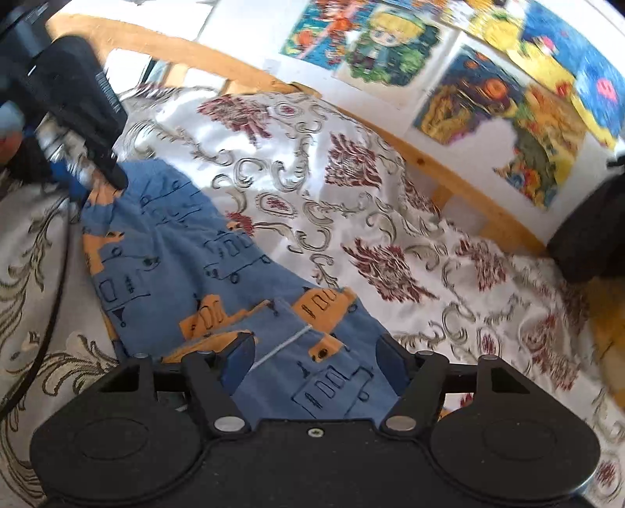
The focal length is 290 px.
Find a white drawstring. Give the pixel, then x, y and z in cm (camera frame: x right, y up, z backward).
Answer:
[281,346], at (-2.6, -5.7, -20.8)

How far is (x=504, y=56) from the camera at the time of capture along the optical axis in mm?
605

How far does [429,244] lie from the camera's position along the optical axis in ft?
1.706

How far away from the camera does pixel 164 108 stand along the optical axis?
11.66 inches

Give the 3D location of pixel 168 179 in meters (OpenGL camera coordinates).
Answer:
(-0.155, 0.093, -0.266)

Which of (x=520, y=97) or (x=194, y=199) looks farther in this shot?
(x=520, y=97)

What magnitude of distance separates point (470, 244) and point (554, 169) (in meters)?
0.499

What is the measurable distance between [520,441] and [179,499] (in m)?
0.066

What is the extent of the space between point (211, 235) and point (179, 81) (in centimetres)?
41.3

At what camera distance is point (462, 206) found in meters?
0.784

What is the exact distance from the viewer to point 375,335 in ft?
0.866

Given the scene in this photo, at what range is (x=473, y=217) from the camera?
0.781 m

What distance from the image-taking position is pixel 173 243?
0.222 metres

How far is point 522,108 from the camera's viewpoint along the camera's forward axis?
25.58 inches

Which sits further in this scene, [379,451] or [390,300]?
[390,300]

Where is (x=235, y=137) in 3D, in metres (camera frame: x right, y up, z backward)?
(-0.123, 0.198, -0.395)

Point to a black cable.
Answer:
[51, 321]

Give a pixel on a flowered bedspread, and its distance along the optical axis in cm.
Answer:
[352,195], 55.7 cm

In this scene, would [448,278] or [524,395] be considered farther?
[448,278]

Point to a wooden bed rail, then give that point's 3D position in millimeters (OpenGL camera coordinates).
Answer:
[449,168], at (415, 314, -806)

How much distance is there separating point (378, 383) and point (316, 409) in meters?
0.073
